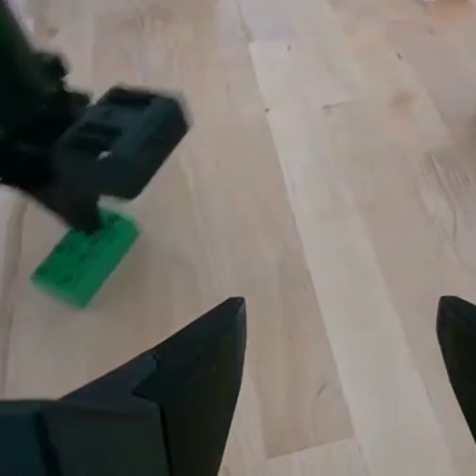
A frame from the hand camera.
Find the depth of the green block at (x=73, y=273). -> 24.7 centimeters
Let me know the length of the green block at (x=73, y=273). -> 5.9 centimeters
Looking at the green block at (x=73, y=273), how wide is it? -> 3.4 centimeters
